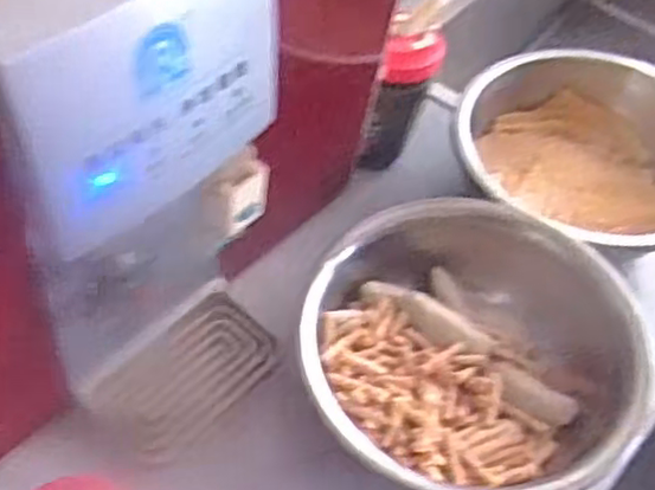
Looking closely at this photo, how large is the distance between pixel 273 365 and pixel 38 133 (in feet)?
1.280

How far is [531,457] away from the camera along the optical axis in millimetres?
674

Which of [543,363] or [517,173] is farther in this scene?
[517,173]

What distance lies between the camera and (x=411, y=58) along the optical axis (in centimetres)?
81.6

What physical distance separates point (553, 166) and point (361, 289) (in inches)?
11.85

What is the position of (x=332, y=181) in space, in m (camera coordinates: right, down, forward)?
(-0.001, -0.064, 0.831)

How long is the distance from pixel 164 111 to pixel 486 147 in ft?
1.828

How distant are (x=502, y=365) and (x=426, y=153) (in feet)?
0.997

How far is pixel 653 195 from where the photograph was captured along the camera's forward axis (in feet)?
2.848

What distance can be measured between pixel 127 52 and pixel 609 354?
49.0cm

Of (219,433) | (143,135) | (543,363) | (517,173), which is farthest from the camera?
(517,173)

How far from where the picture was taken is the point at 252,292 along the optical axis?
2.471ft

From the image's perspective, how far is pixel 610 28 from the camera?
145.4 cm

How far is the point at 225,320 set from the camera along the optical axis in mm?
738

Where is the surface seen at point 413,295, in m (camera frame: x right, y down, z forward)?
(0.073, 0.048, 0.731)

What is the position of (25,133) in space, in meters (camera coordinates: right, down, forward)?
(-0.152, -0.057, 0.375)

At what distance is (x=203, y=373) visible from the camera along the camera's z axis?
0.702 meters

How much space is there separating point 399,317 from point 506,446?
14.0 centimetres

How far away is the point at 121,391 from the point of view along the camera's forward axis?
2.194ft

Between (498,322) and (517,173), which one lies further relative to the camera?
(517,173)

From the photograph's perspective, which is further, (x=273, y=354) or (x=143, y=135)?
(x=273, y=354)

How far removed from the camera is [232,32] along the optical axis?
459 millimetres

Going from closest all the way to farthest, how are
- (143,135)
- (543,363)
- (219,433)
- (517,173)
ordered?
(143,135) → (219,433) → (543,363) → (517,173)
